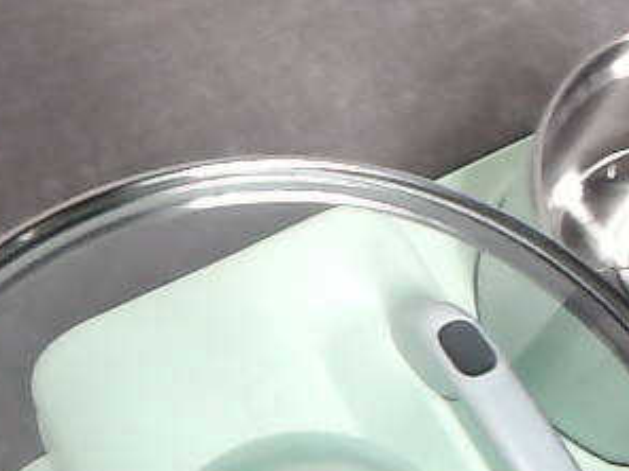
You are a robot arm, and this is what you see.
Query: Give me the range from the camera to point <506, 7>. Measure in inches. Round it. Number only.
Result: 22
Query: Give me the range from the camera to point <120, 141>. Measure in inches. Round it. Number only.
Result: 20
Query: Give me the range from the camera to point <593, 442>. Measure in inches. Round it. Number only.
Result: 15
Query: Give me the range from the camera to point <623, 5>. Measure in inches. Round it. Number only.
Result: 22
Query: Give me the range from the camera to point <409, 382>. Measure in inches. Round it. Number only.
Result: 14
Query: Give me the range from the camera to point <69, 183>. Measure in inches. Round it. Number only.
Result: 19
